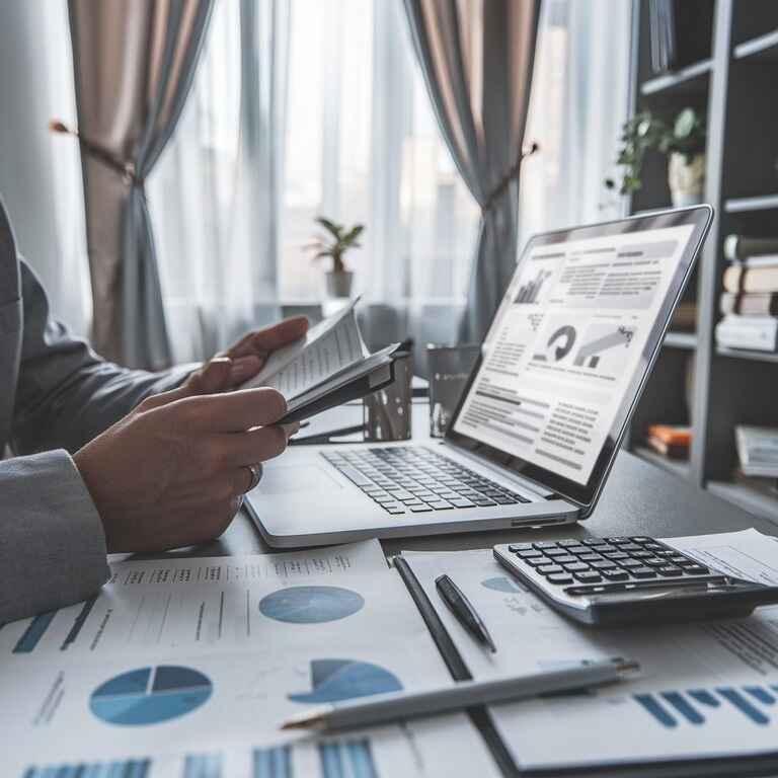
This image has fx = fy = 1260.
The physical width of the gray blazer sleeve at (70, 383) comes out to 138 millimeters.
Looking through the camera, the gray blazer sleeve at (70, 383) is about 1113 millimeters away.
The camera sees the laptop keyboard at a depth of 872 millimeters.
